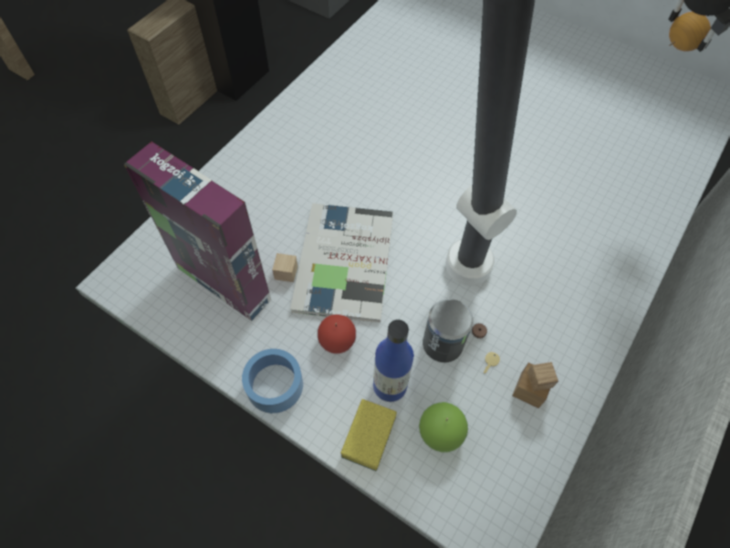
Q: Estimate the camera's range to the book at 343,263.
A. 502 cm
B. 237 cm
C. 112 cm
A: C.
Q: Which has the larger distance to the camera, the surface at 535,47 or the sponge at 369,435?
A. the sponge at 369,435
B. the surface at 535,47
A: B.
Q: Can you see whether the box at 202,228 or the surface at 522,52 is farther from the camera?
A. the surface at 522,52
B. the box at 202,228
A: B.
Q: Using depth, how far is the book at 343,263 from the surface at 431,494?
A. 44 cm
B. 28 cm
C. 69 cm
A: A.
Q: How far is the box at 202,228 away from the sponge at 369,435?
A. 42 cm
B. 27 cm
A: A.
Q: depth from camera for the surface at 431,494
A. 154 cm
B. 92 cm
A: B.
